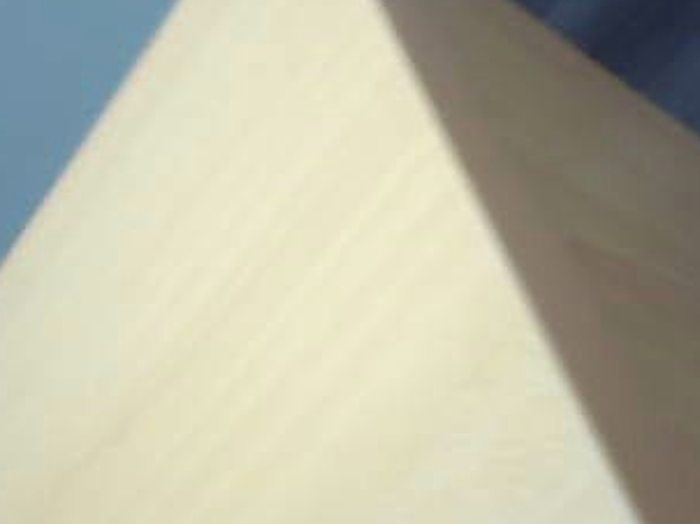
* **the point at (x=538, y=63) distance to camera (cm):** 41
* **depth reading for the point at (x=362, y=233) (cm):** 28
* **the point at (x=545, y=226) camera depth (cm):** 26
